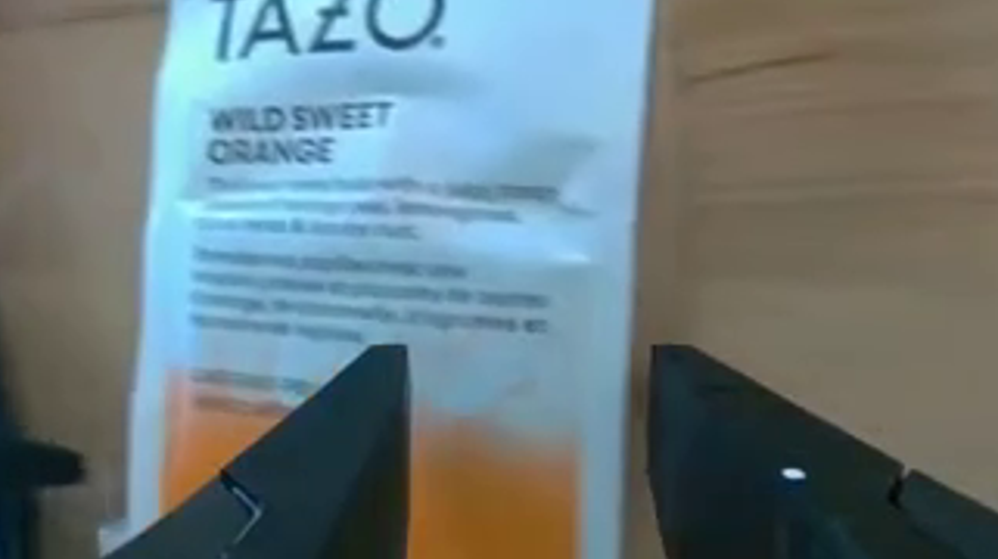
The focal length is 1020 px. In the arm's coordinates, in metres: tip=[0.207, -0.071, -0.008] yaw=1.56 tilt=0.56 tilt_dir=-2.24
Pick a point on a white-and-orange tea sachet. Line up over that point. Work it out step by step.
White-and-orange tea sachet: pixel (399, 203)
Spot straight below the gripper: (567, 393)
Error right in the image: about -0.021 m
Error up in the image: about 0.021 m
Image right, in the arm's axes = (cos(yaw), sin(yaw)) = (cos(1.56), sin(1.56)) = (0.011, 1.000)
Image up, in the arm's axes = (-sin(yaw), cos(yaw)) = (-1.000, 0.011)
Move = error right * image right + error up * image up = -0.021 * (0.011, 1.000) + 0.021 * (-1.000, 0.011) = (-0.021, -0.021) m
Target = tip + move = (0.207, -0.071) + (-0.021, -0.021) = (0.186, -0.092) m
Length of the move = sqrt((-0.021)^2 + (-0.021)^2) = 0.030 m
Lined up to begin with (within 0.02 m)? 0.030 >= 0.02, so no
